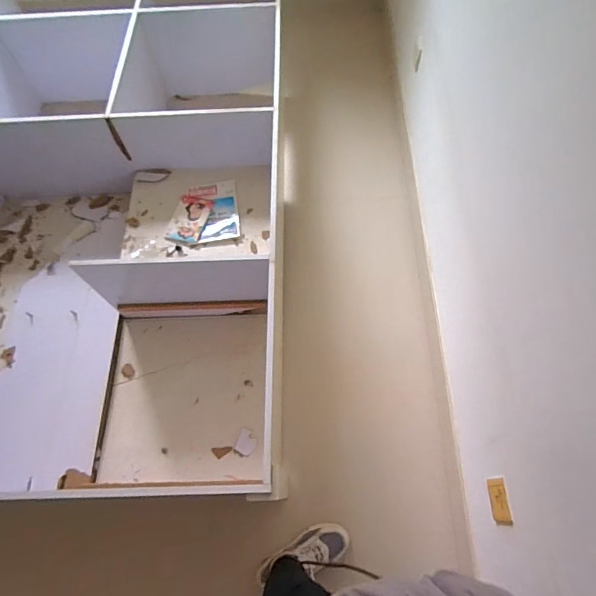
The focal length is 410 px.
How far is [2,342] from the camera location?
4.893 ft

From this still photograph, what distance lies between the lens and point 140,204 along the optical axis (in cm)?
157.8

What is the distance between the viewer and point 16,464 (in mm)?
1288

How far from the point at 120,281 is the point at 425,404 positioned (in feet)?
3.65

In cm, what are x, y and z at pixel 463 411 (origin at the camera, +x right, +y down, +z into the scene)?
(44.3, 30.2, 108.7)

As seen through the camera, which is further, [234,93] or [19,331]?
[234,93]

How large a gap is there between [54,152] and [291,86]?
115.9cm

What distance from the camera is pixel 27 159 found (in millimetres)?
1795

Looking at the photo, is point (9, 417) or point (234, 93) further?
point (234, 93)

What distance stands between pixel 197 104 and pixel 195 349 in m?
1.41

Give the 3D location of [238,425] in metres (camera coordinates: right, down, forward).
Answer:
(-0.196, 0.419, 1.335)

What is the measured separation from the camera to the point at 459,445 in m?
1.11

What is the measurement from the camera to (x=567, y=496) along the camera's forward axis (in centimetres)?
70.4

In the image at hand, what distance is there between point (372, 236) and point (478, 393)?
0.76 metres

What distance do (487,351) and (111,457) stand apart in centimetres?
116.2

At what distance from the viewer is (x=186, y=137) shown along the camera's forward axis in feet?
5.32

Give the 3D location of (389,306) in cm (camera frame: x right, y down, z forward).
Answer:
(34.1, 3.2, 151.3)

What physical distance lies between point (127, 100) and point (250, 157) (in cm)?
51.0

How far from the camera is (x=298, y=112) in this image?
78.71 inches

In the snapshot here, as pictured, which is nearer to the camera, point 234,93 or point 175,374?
point 175,374

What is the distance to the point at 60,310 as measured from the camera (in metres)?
1.50

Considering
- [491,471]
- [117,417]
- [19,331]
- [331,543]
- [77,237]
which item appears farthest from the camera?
[77,237]

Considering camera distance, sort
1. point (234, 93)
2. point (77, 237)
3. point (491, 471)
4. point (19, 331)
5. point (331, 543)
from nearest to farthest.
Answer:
point (491, 471), point (331, 543), point (19, 331), point (77, 237), point (234, 93)
